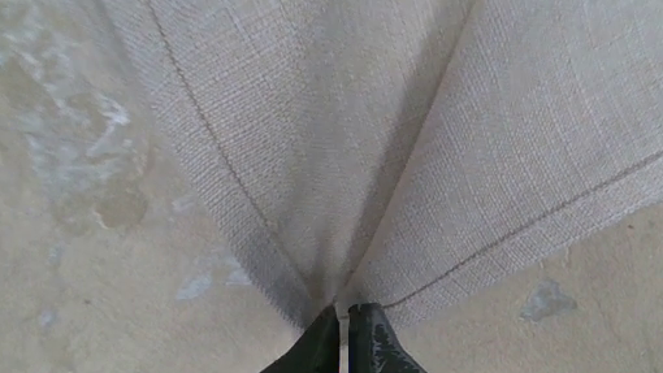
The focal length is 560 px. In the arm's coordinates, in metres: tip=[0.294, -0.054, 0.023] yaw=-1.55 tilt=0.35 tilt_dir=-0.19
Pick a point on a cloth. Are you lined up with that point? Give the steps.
Cloth: pixel (445, 78)
Where the gripper would land: (352, 301)
Error right in the image: about 0.023 m
Error up in the image: about 0.060 m
Image right, in the arm's axes = (cos(yaw), sin(yaw)) = (cos(-1.55), sin(-1.55)) = (0.021, -1.000)
Image up, in the arm's axes = (-sin(yaw), cos(yaw)) = (1.000, 0.021)
Move = error right * image right + error up * image up = 0.023 * (0.021, -1.000) + 0.060 * (1.000, 0.021) = (0.060, -0.022) m
Target = tip + move = (0.294, -0.054) + (0.060, -0.022) = (0.354, -0.076) m
Length of the move = sqrt(0.060^2 + (-0.022)^2) = 0.064 m
Lined up (within 0.02 m)? 0.064 >= 0.02, so no
